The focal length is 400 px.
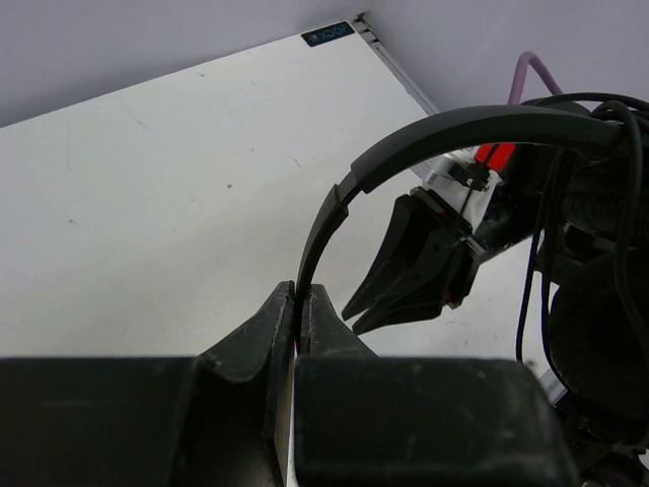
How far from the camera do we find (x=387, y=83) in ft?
2.383

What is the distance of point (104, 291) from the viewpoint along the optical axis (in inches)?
18.96

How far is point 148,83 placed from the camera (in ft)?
1.983

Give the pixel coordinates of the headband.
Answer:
(456,133)

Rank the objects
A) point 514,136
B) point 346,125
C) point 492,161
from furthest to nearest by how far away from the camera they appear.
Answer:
point 346,125
point 492,161
point 514,136

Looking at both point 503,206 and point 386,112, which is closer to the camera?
point 503,206

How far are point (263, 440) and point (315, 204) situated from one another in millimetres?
540

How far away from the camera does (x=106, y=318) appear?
47.2cm

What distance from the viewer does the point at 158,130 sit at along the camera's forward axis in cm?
58.0

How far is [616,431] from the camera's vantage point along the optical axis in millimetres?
159

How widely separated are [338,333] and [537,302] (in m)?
0.632

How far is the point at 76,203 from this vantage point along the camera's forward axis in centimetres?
51.2

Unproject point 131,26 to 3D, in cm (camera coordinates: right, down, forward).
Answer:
(-24.6, -29.2, 52.2)

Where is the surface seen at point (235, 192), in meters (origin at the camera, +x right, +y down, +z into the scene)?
(-0.117, -0.079, 0.573)

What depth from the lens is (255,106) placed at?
637 millimetres

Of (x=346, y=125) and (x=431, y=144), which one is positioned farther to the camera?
(x=346, y=125)

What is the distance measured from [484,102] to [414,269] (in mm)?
520

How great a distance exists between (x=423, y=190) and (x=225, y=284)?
0.304 metres
